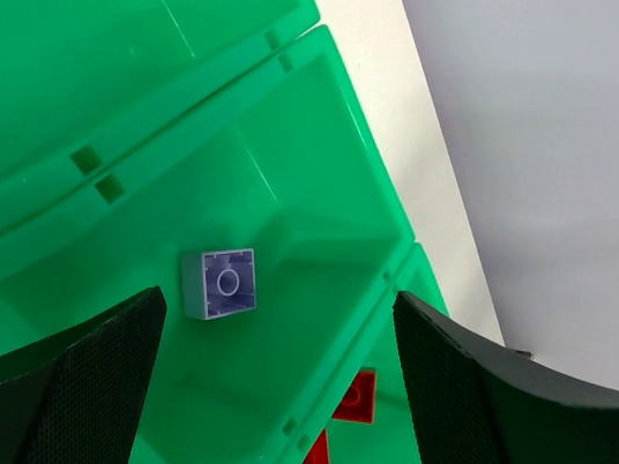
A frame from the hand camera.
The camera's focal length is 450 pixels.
From the camera's point of view, is the spot at x=478, y=133 or the spot at x=176, y=401 farther away? Tell me briefly.
The spot at x=478, y=133 is deeper.
How far back from the lens is the purple brick at x=222, y=283 (millimetres)? Tell me briefly.
Its depth is about 224 millimetres.
Compare the depth of the spot at x=393, y=234 and the spot at x=40, y=106; which is closer to the camera? Tell me briefly.
The spot at x=40, y=106 is closer to the camera.
Please report the distance between the lens and the spot at x=75, y=83. [millimetres] Tell me briefly.
Roughly 192 millimetres from the viewpoint.
Find the depth of the spot at x=95, y=241. [millimetres] Tell me briefly.
It's roughly 194 millimetres from the lens.
